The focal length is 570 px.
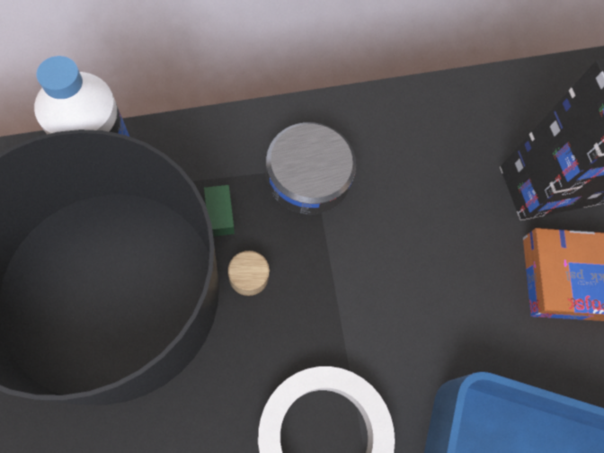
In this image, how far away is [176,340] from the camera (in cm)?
38.7

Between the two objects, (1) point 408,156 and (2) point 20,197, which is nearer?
(2) point 20,197

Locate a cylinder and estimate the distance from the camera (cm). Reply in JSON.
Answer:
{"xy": [248, 272], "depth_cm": 50.3}

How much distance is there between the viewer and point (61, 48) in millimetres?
791

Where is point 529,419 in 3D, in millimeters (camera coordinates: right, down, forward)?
(198, 167, 497)

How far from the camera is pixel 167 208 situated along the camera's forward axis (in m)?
0.537

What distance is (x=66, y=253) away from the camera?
0.515 meters

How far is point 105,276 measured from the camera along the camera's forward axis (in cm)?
51.0

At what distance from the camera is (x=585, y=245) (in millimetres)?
531

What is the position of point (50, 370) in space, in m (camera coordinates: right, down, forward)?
(-0.212, 0.122, 0.479)

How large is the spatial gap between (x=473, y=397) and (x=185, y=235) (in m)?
0.296

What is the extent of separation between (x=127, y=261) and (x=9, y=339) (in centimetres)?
11.6

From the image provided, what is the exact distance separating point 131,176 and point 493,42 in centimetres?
77.3

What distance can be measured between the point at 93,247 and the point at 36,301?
2.61 inches

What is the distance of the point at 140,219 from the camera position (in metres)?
0.532

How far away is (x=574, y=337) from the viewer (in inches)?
20.84

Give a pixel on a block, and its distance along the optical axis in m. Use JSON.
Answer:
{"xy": [219, 209], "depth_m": 0.525}
